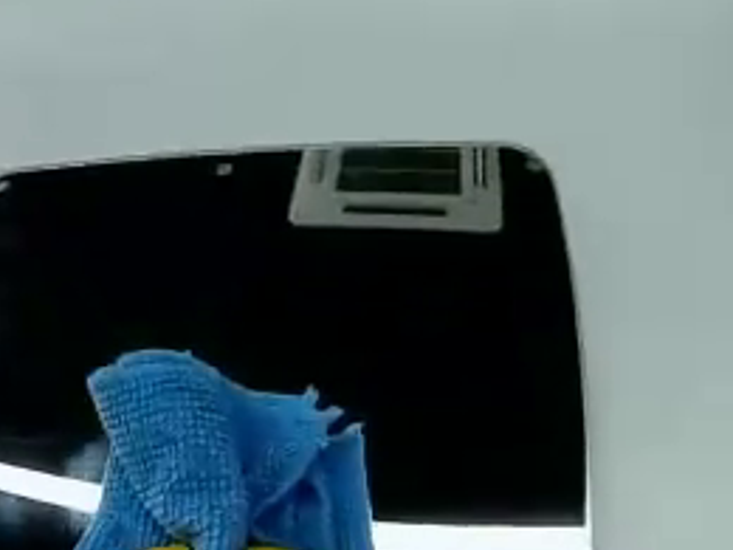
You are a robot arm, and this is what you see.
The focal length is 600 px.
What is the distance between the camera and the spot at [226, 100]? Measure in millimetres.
242 millimetres.
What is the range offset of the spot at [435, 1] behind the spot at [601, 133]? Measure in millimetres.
70 millimetres.
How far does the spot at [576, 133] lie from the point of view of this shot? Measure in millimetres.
210 millimetres.
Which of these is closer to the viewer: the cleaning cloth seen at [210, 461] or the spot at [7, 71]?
The cleaning cloth seen at [210, 461].
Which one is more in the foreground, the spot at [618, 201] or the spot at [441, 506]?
The spot at [441, 506].
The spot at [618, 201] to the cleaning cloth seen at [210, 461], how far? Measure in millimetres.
154 millimetres.
